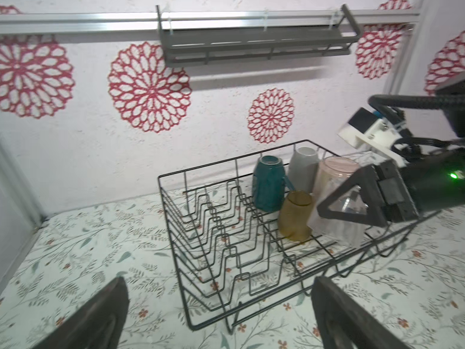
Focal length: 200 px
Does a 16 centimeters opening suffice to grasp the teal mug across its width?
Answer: Yes.
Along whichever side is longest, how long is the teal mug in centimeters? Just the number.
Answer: 12.6
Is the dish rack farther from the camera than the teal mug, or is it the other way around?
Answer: teal mug
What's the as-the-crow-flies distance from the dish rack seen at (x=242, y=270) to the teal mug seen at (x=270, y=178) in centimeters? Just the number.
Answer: 18.8
